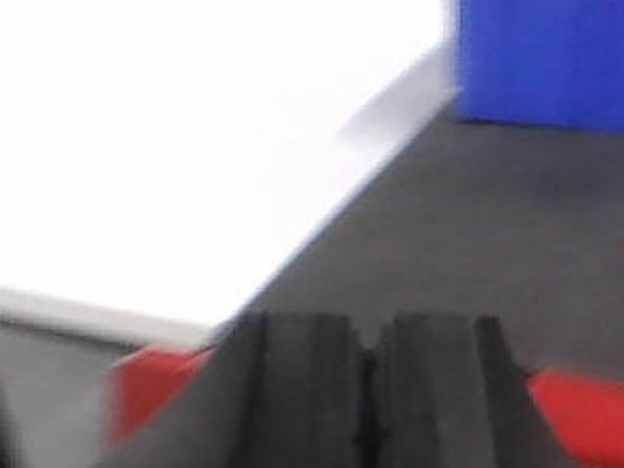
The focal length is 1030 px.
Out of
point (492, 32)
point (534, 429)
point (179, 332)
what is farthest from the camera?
point (492, 32)

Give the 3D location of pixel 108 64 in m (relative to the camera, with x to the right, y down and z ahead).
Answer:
(-0.179, -0.150, 0.909)

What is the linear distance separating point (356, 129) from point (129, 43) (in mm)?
340

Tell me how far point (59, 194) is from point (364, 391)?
60.1 cm

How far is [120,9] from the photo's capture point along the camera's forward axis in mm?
1080

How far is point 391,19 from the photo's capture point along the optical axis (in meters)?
1.024

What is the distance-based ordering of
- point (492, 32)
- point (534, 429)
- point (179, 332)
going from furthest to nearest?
point (492, 32) > point (179, 332) > point (534, 429)

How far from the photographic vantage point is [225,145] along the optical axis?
2.388 ft

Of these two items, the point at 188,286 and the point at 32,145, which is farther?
the point at 32,145

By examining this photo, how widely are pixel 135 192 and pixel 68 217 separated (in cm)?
4.9

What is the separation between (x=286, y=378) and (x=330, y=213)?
49.5cm

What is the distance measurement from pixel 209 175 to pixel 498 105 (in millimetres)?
207

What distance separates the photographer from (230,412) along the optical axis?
0.326ft

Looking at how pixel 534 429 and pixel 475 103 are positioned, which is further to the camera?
pixel 475 103

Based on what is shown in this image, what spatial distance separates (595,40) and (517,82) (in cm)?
6.4

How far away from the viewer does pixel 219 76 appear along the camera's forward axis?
87.2cm

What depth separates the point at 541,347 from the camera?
44.4cm

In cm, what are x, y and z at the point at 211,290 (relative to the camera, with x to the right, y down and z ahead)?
(-5.2, 2.9, 54.2)

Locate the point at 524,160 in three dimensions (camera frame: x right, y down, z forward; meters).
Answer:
(0.134, -0.046, 0.648)

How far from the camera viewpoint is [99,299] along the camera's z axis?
552 mm

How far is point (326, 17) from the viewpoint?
3.408 ft

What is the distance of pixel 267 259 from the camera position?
56.5 cm

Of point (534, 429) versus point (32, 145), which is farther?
point (32, 145)
